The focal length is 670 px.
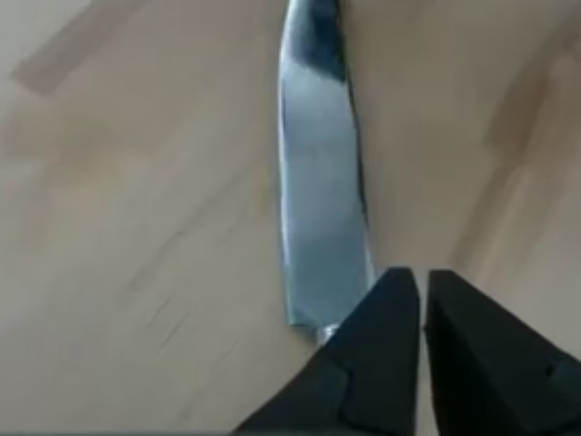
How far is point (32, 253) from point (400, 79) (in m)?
0.097

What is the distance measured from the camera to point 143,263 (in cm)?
14.8

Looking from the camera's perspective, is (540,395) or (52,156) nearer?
(540,395)

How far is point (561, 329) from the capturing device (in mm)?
142

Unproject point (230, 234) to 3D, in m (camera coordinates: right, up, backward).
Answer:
(-0.013, -0.003, -0.151)

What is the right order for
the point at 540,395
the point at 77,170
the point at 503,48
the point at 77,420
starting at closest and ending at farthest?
the point at 540,395 < the point at 77,420 < the point at 77,170 < the point at 503,48

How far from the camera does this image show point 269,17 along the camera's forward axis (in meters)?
0.182

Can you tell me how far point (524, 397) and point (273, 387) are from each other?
7.8 cm

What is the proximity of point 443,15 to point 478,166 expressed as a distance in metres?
0.051

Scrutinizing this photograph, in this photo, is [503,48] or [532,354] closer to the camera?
[532,354]

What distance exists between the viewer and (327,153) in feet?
0.524

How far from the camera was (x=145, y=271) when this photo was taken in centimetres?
14.7

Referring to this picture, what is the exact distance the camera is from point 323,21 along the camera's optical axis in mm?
178

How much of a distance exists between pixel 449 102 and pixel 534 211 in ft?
0.120

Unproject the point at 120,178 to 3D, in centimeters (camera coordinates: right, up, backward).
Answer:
(-3.8, 0.9, -15.7)

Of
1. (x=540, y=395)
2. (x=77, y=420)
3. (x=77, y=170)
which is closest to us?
(x=540, y=395)

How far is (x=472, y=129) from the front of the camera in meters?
0.167

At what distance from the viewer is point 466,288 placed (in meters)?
0.095

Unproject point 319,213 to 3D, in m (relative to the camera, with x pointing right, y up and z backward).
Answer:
(0.007, 0.001, -0.152)

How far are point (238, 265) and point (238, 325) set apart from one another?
0.013m

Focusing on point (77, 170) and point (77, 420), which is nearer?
point (77, 420)

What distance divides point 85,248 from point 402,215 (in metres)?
0.070

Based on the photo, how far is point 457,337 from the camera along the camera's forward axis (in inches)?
3.15
